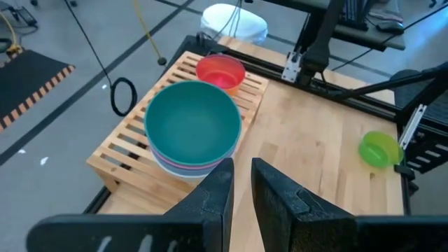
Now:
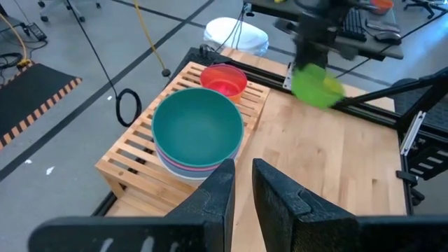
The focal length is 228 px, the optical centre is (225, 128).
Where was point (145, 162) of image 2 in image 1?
[139, 158]
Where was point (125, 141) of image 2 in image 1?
[118, 135]
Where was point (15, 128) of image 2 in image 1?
[6, 117]
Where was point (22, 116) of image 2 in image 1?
[14, 105]
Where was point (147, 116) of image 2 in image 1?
[140, 109]
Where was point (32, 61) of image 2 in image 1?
[22, 48]
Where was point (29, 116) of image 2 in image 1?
[21, 105]
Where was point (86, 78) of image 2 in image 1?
[79, 65]
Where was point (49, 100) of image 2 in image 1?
[41, 88]
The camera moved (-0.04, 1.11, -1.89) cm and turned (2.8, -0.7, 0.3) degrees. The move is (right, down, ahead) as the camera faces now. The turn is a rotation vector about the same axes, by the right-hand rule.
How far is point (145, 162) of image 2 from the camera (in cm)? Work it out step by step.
In image 1: (139, 158)
Lens distortion: small
Corrected for the turn = (139, 158) rotated by (-2.8, 0.7, -0.3) degrees = (142, 170)
Parallax in y = 170 − 162 = 8 px, too small to triangulate
Estimated depth ≈ 51.2 cm
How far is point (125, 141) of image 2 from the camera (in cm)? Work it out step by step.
In image 1: (118, 135)
Lens distortion: small
Corrected for the turn = (118, 135) rotated by (-2.8, 0.7, -0.3) degrees = (121, 147)
Parallax in y = 147 − 141 = 6 px, too small to triangulate
Estimated depth ≈ 48.5 cm
